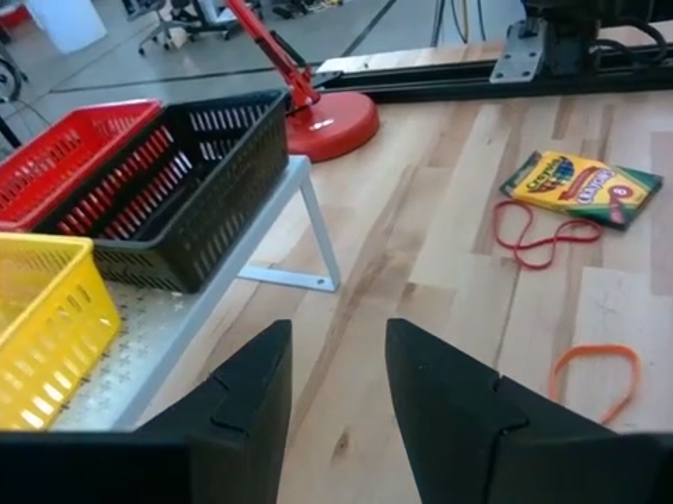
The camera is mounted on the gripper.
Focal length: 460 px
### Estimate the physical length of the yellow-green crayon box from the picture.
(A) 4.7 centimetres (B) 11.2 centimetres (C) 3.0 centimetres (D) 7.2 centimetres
B

